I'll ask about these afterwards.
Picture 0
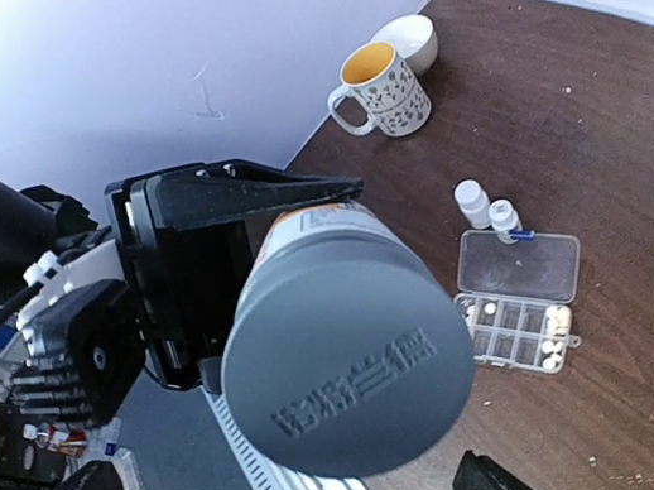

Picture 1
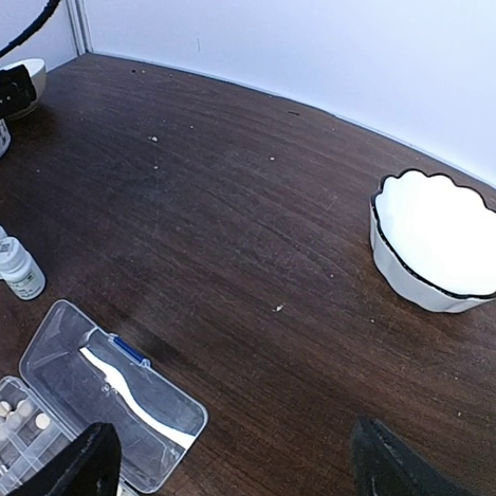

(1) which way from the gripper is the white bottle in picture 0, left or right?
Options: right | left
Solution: right
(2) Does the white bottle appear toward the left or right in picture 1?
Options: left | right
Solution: left
